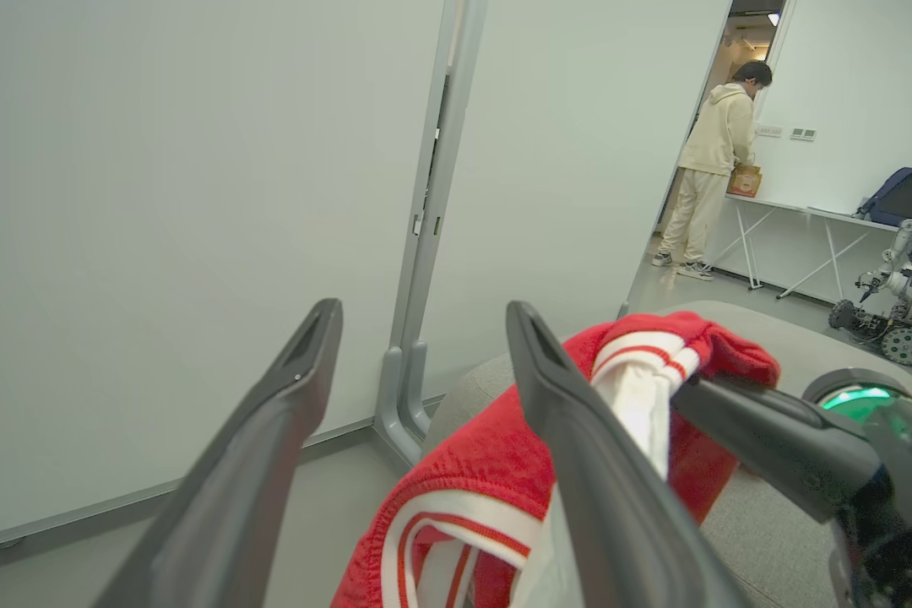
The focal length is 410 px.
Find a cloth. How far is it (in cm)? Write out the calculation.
Pixel: (717, 149)
Edges: (714, 173), (732, 83)
Span in the image = √((732 − 714)² + (173 − 83)²) = 92 px
Physical span ≈ 62.3 cm
Depth = focal length × physical span ÷ span in the image = 410 × 62.3 ÷ 92 = 277.6 cm
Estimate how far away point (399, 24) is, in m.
0.58
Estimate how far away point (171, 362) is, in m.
0.55
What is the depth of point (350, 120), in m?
0.59
